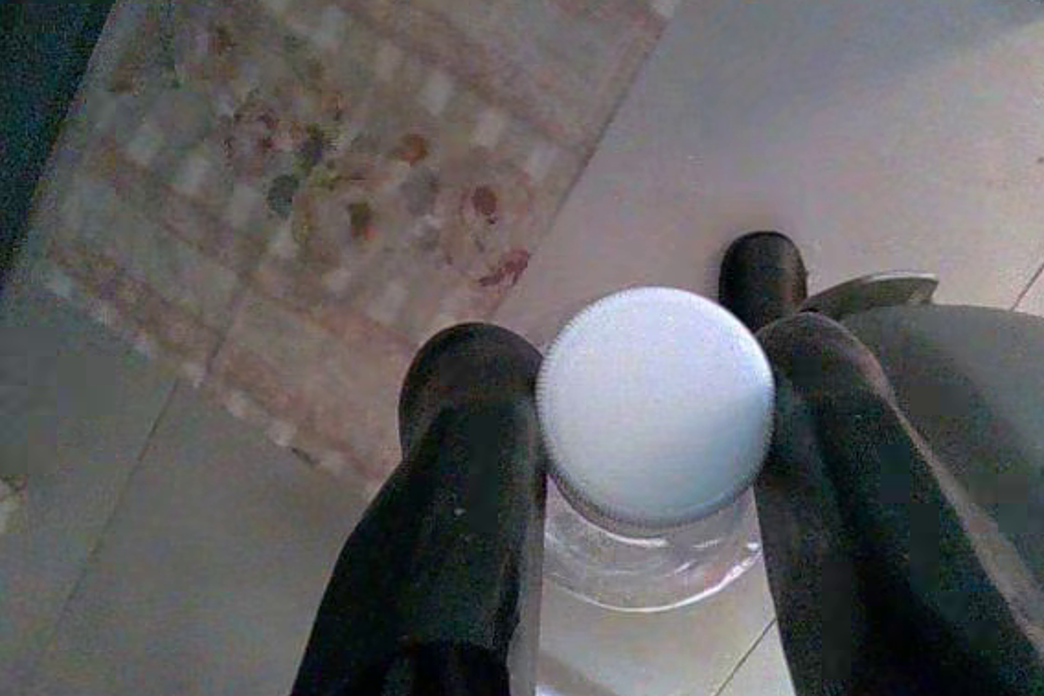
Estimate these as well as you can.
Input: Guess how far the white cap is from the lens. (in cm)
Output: about 8.5 centimetres
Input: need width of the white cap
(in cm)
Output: about 2.7 centimetres
